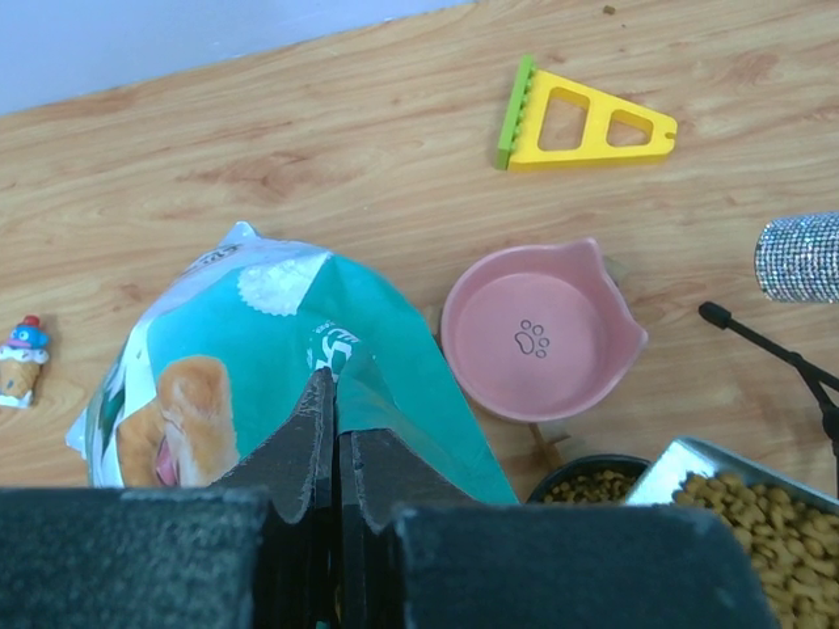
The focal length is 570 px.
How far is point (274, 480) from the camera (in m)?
0.081
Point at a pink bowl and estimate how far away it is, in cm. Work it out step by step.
Pixel: (542, 334)
Edges: (494, 253), (581, 410)
Span in the image = √((581 - 494)² + (410 - 253)²) = 179 px
Physical span ≈ 12.5 cm
Distance from the camera = focal length × physical span / span in the image = 570 × 12.5 / 179 = 39.8 cm
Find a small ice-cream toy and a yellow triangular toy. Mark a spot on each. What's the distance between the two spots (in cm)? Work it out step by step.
Small ice-cream toy: at (20, 354), depth ≈ 47.5 cm
Yellow triangular toy: at (542, 85), depth ≈ 48.7 cm
Offset in the image plane ≈ 50.1 cm
Depth offset = 48.7 - 47.5 = 1.2 cm
Total distance = √(offset in the image plane² + depth offset²) = √(50.1² + 1.2²) = 50.1 cm
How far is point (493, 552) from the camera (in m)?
0.032
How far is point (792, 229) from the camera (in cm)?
23.8
